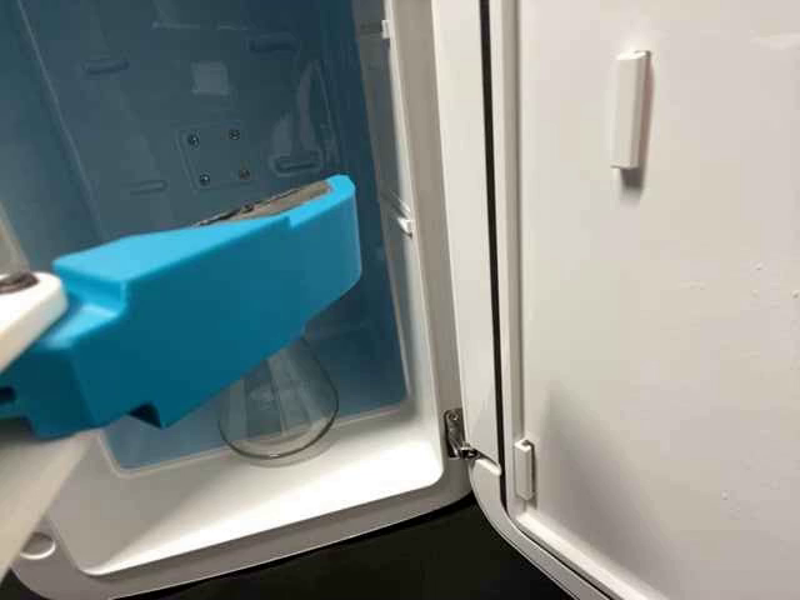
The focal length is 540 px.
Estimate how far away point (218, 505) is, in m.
0.339
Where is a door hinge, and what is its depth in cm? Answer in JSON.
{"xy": [459, 449], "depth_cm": 31.1}
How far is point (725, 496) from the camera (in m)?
0.195
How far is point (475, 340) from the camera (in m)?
0.268
